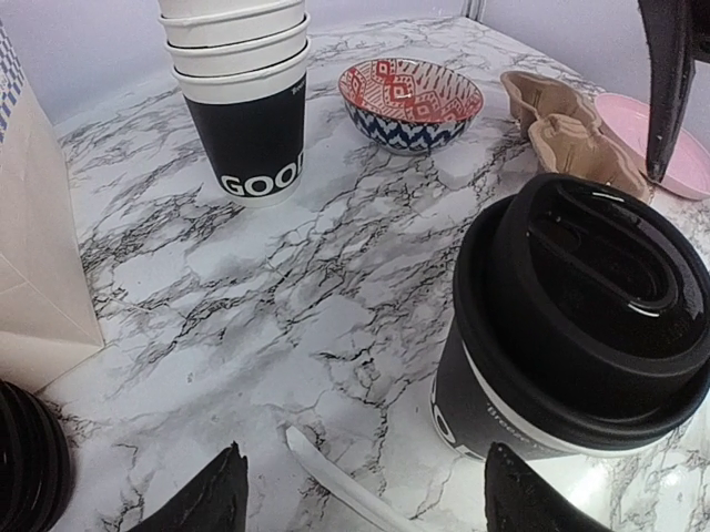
Which of these two is farther away from the gripper's fingertips: the blue-and-white checked paper bag @ [50, 333] or the takeout coffee cup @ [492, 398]?
Answer: The blue-and-white checked paper bag
Imagine sliding the black lid @ [597, 294] to where the blue-and-white checked paper bag @ [50, 333] is: how far left/right, up/down and forward/back does it go, by the camera's axes?
Answer: 22.8 cm to the left, 2.8 cm down, 7.9 cm forward
